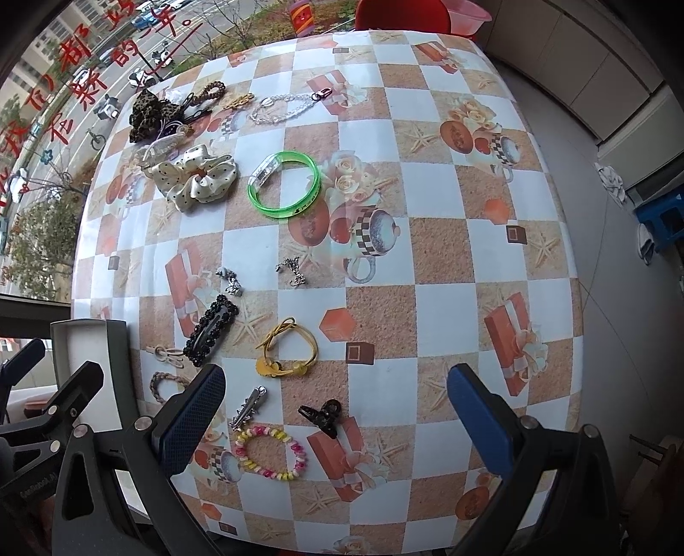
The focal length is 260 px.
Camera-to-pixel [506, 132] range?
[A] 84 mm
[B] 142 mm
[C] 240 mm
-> C
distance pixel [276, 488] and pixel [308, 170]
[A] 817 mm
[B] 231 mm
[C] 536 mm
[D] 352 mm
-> D
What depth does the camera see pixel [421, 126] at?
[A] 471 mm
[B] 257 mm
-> B
